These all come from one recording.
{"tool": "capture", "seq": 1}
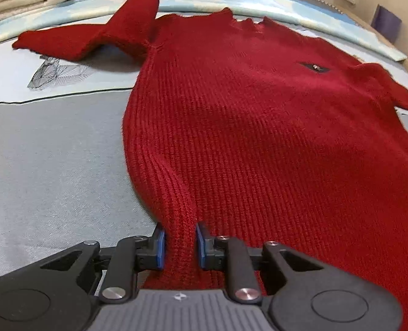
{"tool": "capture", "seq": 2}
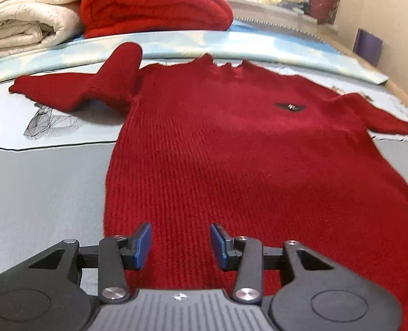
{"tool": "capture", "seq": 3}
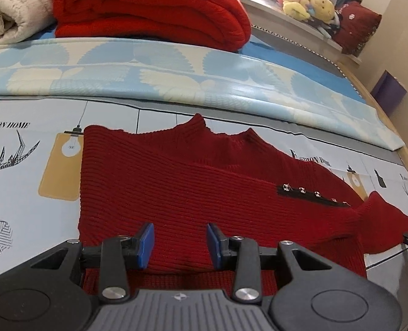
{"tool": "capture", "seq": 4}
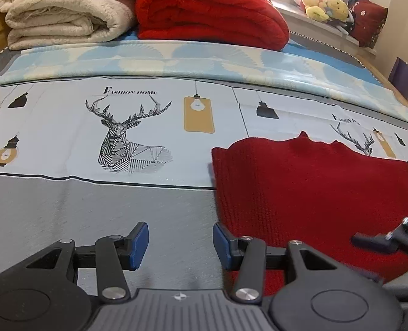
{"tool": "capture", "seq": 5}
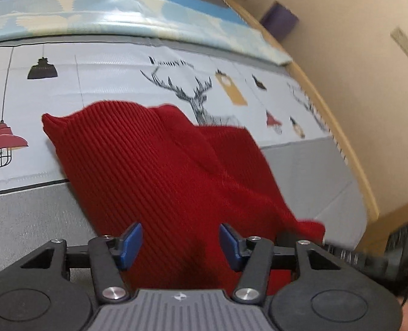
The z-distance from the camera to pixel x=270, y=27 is 121 cm.
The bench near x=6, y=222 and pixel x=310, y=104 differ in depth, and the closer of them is the bench near x=6, y=222.
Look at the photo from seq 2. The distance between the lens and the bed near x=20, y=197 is 21 cm.
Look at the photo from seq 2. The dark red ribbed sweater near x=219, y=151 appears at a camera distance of 29 cm.
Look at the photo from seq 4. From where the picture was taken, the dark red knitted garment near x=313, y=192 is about 35 cm away.
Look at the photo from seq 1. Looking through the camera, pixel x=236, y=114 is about 23 cm away.
